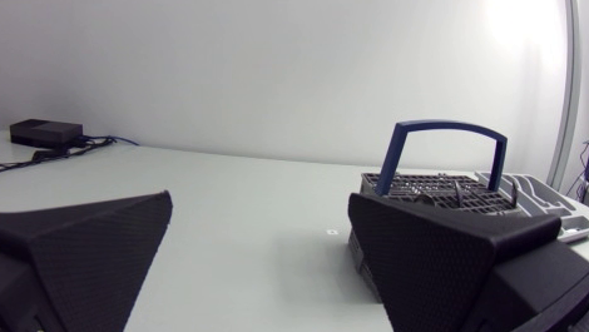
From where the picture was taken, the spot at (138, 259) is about 80 millimeters away.
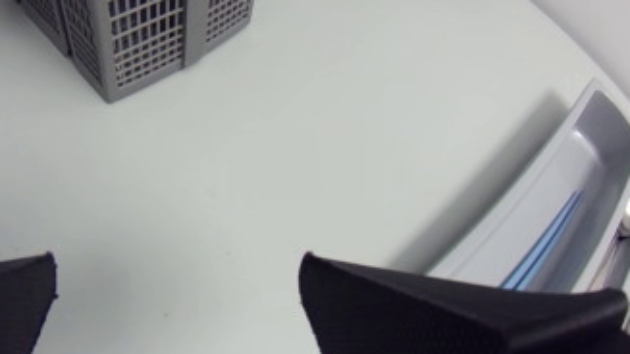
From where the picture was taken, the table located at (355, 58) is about 368 millimeters away.
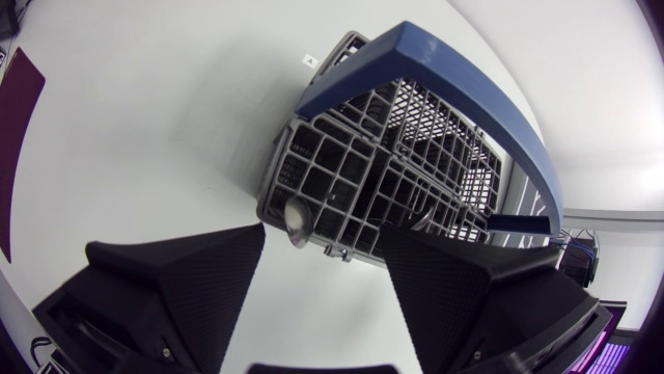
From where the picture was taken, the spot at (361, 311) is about 276 millimeters away.
